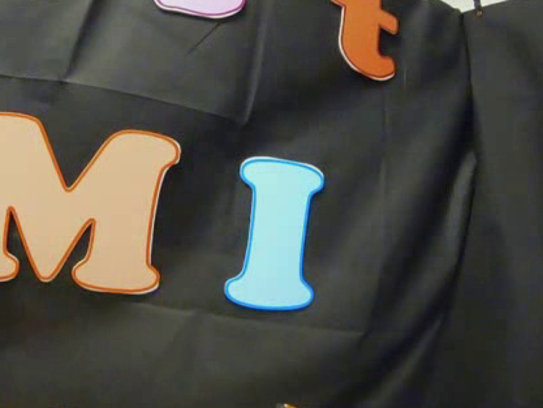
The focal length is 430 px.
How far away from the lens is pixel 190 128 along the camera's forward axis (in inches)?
30.00

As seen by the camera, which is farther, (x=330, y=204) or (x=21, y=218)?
(x=330, y=204)

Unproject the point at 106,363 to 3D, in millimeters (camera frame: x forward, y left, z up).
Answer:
(635, 279, -316)

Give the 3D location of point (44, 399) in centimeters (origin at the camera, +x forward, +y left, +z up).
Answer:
(59.0, 39.1, -40.1)

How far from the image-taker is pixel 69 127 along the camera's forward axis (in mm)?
675

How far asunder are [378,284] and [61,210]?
0.656 meters

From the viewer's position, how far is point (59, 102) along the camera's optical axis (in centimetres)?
66.8

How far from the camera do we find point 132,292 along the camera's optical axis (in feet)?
2.198

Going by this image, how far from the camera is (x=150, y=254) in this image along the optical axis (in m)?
0.693

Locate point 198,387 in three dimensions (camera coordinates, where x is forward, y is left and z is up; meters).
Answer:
(0.687, 0.120, -0.381)

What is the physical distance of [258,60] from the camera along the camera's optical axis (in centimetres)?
83.9

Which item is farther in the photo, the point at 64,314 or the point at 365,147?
the point at 365,147

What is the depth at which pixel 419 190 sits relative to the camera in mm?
929

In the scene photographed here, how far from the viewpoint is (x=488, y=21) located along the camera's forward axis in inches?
40.25

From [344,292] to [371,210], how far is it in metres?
0.206

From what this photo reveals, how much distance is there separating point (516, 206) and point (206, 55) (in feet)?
2.630

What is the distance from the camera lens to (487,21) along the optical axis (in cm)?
102.8

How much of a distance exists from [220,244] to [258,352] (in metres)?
0.243

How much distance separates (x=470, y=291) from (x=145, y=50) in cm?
97.1

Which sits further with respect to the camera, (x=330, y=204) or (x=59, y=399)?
(x=330, y=204)

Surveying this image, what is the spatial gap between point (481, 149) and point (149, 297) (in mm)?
932
